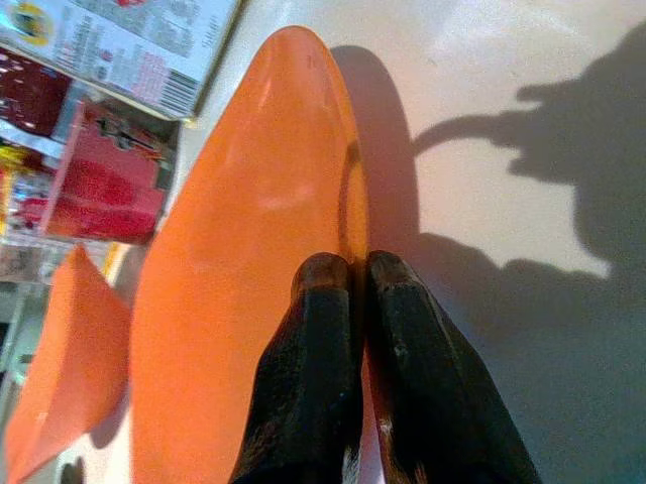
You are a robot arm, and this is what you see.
Compared with the spot at pixel [549, 357], the spot at pixel [124, 166] is farther from the lens by twenty-five centimetres.
Compared with the spot at pixel [590, 29], the spot at pixel [446, 122] is farther from the lens by three centimetres.
The depth of the spot at pixel [549, 136] is nine centimetres.
The distance from the camera to the spot at pixel [461, 203] comes out to eleven centimetres.
In the real scene, the spot at pixel [446, 122] and the spot at pixel [549, 136] are separated by three centimetres, point to point.
